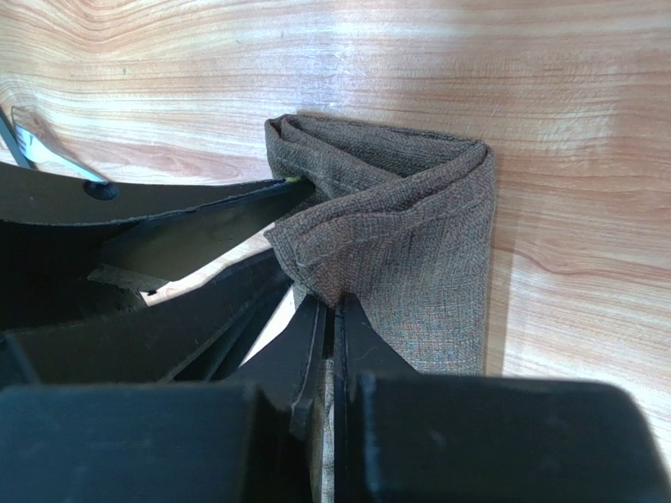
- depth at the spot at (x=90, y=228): 11cm
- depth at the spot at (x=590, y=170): 13cm
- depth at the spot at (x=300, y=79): 18cm
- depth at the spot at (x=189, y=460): 3cm
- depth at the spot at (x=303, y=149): 17cm
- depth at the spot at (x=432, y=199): 14cm
